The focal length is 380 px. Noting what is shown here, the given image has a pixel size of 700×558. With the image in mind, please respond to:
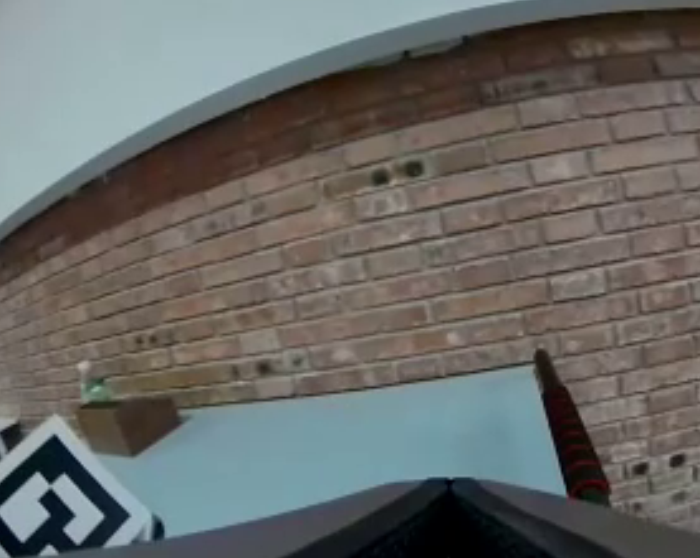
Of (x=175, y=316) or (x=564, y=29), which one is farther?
(x=175, y=316)

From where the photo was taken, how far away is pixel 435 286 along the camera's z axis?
29.08 inches

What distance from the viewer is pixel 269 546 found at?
0.07 m

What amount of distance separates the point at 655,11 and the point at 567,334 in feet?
2.27

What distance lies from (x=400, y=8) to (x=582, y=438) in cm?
67.8

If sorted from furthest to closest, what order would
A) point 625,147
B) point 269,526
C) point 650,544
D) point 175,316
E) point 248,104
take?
point 175,316 → point 248,104 → point 625,147 → point 269,526 → point 650,544

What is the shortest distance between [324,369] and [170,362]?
1.495 feet

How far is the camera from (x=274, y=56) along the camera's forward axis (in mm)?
653

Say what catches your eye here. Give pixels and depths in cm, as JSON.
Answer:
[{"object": "table", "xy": [322, 443], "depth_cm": 63.6}]

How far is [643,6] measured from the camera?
1.538 feet

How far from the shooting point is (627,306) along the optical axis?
23.89 inches

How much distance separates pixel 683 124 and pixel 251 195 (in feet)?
2.98

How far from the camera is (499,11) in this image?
0.53 metres

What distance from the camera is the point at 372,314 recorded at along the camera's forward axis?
0.79 meters

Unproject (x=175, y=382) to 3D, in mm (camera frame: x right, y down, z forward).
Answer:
(-479, 272, 1016)

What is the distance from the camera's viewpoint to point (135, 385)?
1.08 metres

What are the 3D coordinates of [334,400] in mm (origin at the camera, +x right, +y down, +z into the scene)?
(-38, 259, 808)

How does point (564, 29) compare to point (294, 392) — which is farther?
point (294, 392)
